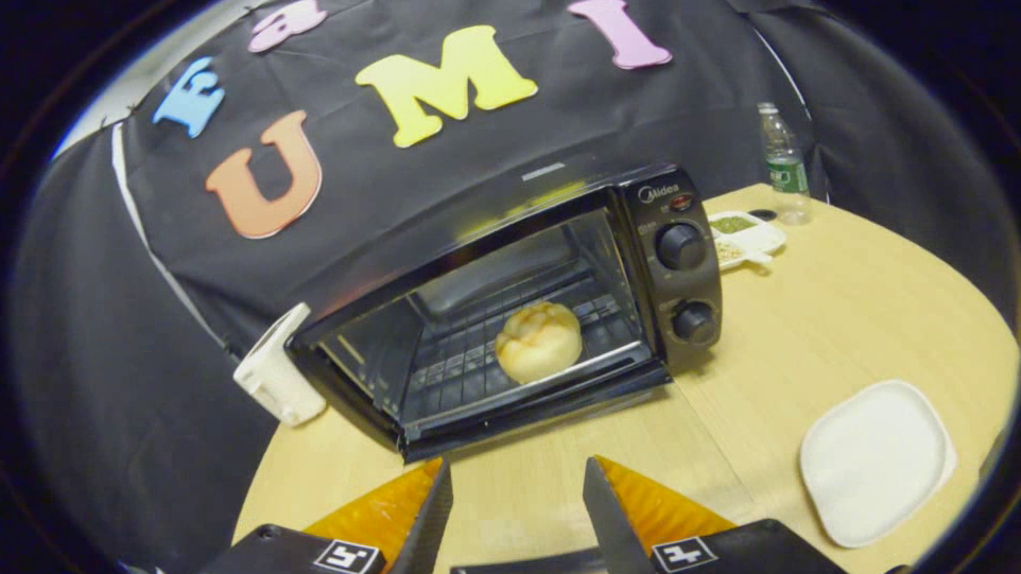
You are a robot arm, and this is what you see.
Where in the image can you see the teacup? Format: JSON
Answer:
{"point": null}
